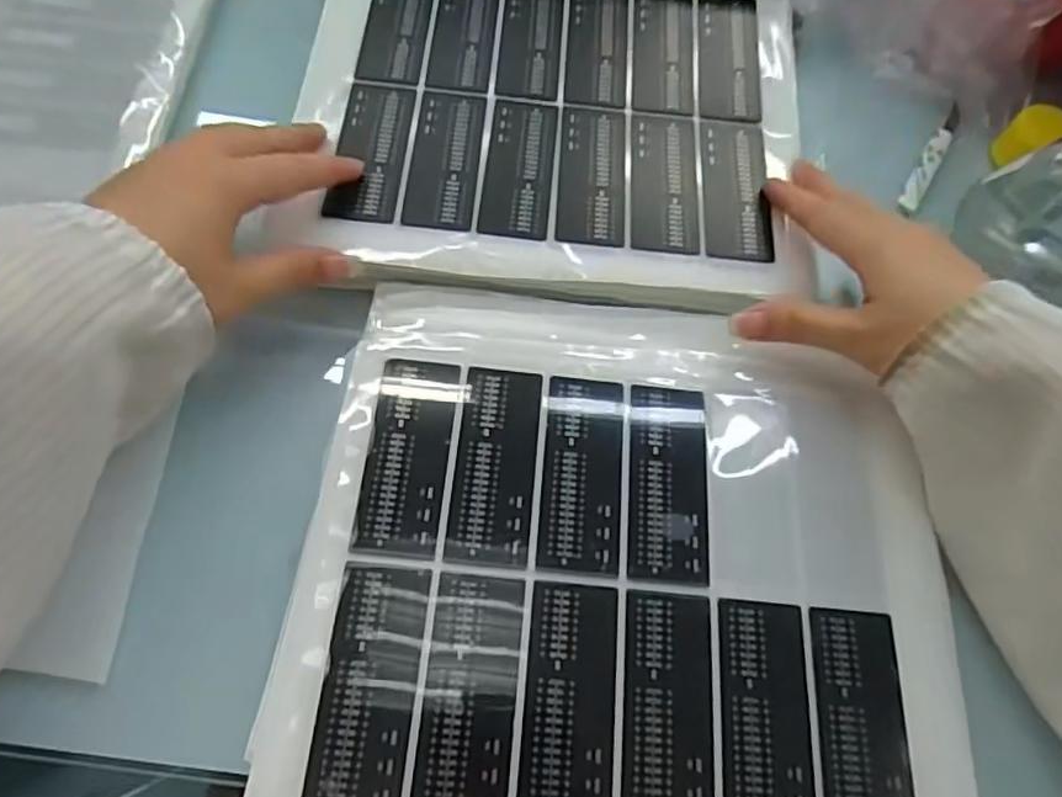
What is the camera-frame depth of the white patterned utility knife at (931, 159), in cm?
45.7
